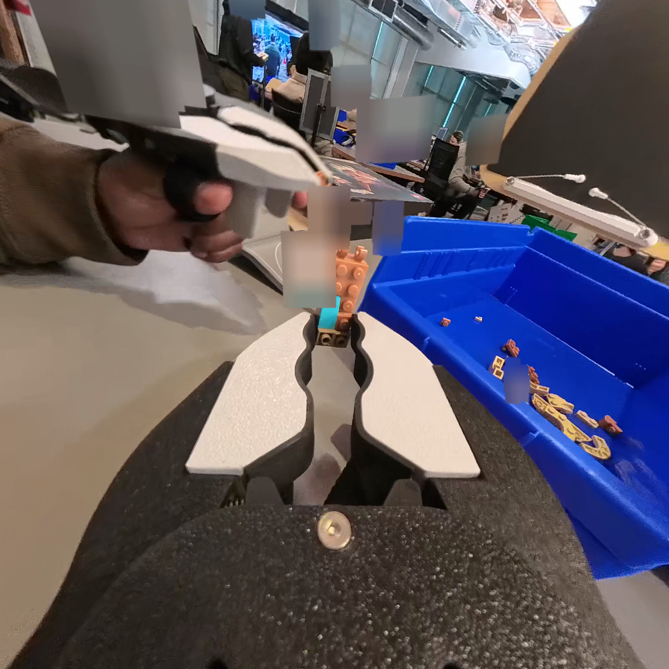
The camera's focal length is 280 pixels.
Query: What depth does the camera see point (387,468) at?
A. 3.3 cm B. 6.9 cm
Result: B
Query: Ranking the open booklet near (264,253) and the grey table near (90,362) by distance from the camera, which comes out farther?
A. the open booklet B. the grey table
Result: A
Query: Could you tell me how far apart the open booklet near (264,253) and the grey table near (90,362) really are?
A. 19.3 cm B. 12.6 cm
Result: A
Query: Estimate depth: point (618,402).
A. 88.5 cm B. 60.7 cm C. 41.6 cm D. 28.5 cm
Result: D
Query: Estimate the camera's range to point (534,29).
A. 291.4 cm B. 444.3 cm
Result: B
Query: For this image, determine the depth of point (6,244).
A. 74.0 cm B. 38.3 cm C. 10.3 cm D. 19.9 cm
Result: D
